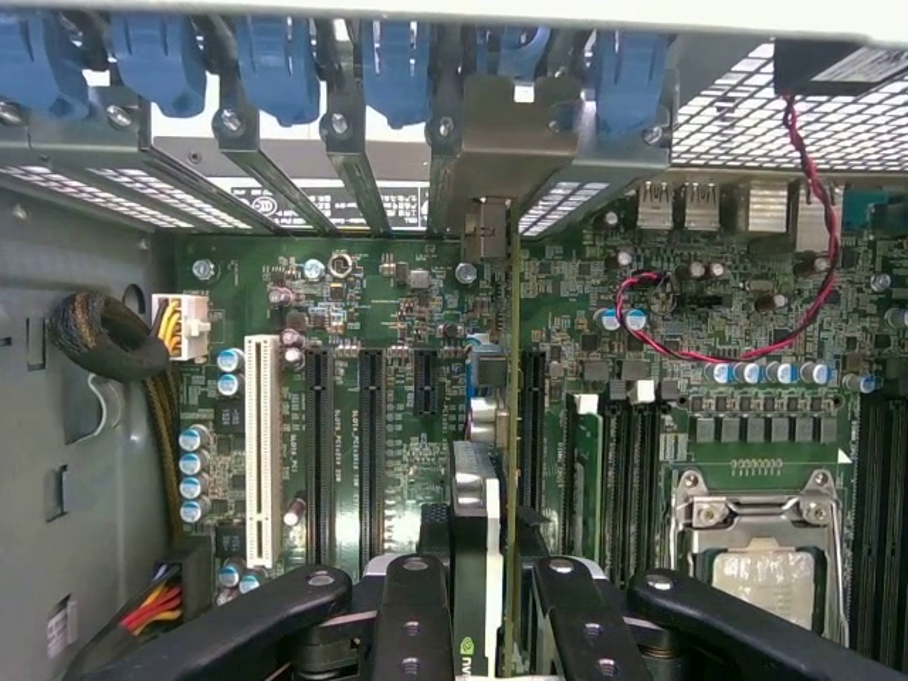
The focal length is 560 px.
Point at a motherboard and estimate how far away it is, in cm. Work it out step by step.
Location: (704, 468)
Edge pixels: (182, 397), (867, 417)
Size in the image = √((867 - 182)² + (417 - 397)²) = 685 px
True size ≈ 27.7 cm
Distance = focal length × true size / size in the image = 560 × 27.7 / 685 = 22.6 cm
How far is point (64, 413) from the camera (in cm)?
16.0
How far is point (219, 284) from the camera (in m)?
0.214
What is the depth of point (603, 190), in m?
0.132
